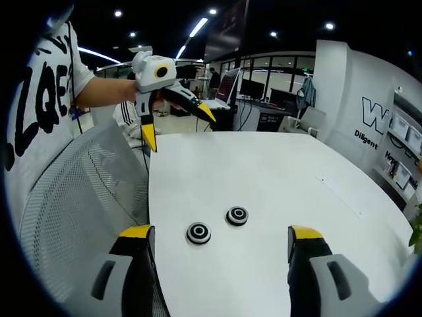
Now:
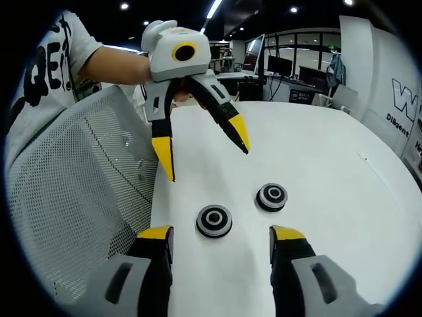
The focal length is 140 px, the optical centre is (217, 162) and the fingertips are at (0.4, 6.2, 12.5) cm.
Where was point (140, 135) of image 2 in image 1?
[131, 164]
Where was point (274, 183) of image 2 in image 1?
[239, 206]
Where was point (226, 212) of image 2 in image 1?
[206, 227]
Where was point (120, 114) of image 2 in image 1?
[115, 146]
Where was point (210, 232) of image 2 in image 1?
[196, 240]
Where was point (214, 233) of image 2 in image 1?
[199, 240]
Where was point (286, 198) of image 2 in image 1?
[247, 216]
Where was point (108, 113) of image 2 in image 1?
[106, 146]
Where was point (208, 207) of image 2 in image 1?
[194, 224]
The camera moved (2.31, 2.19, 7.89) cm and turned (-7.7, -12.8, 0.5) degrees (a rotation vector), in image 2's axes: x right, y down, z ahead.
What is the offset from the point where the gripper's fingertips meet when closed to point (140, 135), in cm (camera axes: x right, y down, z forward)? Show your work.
Match in image 1: (131, 164)
Lens distortion: too large to triangulate
Estimated depth: about 26.8 cm
Right of the camera: about -16.8 cm
Down from the camera: about -5.9 cm
From the fingertips = (right, down, depth) - fingertips = (-16.8, -5.9, 26.8) - (0.4, 6.2, 12.5) = (-17.2, -12.1, 14.3) cm
Would the fingertips close on that exact spot? no
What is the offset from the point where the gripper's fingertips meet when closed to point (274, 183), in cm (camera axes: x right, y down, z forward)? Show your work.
Match in image 1: (239, 206)
Lens distortion: small
Without the rotation = (239, 206) rotated by (7.7, 12.8, -0.5) degrees = (272, 188)
Parallax in y = 188 - 183 = 5 px, too small to triangulate
Estimated depth: about 19.2 cm
Right of the camera: about 8.3 cm
Down from the camera: about 3.1 cm
From the fingertips = (right, down, depth) - fingertips = (8.3, 3.1, 19.2) - (0.4, 6.2, 12.5) = (7.9, -3.1, 6.7) cm
Would the fingertips close on that exact spot? no
